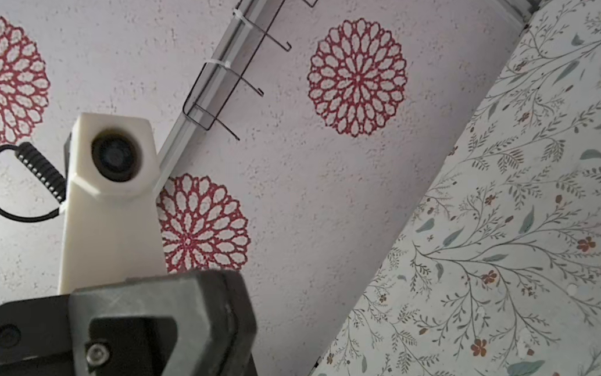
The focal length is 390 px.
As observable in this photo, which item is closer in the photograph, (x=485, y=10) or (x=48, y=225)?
(x=48, y=225)

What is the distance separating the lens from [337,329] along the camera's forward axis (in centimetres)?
70.9

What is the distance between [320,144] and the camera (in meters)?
0.676

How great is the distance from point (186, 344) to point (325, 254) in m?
0.613

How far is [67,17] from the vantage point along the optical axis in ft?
1.802

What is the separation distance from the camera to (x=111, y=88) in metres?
0.572

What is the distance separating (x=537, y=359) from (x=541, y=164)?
0.216 metres

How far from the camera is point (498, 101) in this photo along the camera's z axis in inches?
24.40

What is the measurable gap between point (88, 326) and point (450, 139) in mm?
709

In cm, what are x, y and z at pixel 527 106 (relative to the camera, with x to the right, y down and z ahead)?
(28.2, -9.2, 56.5)

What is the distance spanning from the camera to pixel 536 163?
1.622ft

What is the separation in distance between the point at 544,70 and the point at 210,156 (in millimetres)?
465

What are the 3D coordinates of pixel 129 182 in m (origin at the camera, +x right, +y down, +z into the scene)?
(-0.076, -0.002, 0.165)

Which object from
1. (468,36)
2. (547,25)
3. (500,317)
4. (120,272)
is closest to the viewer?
(120,272)

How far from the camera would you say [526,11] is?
0.740 metres

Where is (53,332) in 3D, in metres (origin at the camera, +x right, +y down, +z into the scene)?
(-0.092, 0.050, 0.127)

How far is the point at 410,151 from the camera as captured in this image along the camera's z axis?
72.2 cm

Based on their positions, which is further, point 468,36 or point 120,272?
point 468,36

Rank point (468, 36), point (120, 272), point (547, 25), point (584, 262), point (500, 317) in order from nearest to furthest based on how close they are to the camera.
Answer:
1. point (120, 272)
2. point (584, 262)
3. point (500, 317)
4. point (547, 25)
5. point (468, 36)

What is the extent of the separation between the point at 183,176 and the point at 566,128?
49.1cm

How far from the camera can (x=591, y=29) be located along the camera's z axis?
0.551 m

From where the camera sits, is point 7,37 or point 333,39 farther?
point 333,39

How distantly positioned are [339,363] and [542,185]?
1.081ft
